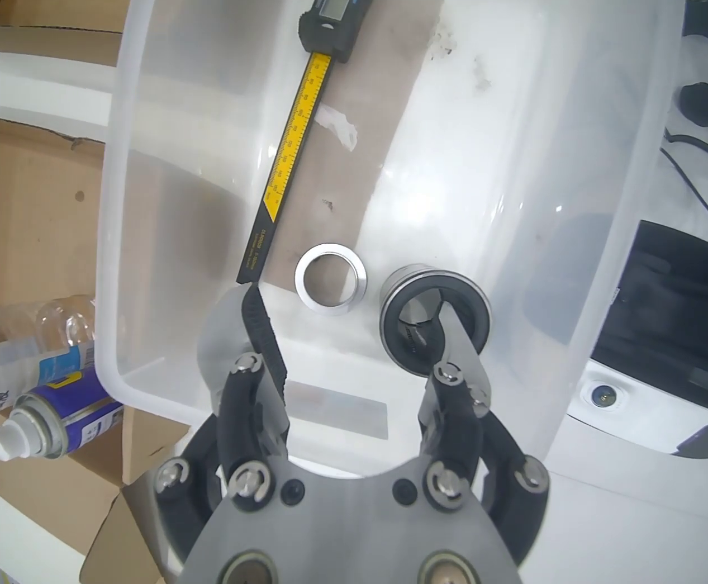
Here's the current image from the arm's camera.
deeper of the surface at column 243, row 471 and the surface at column 483, row 67:
the surface at column 483, row 67
measured depth of the brown cardboard strip near column 381, row 108:
7.0 in
the digital caliper near column 291, row 136 z-depth:
7.0 in
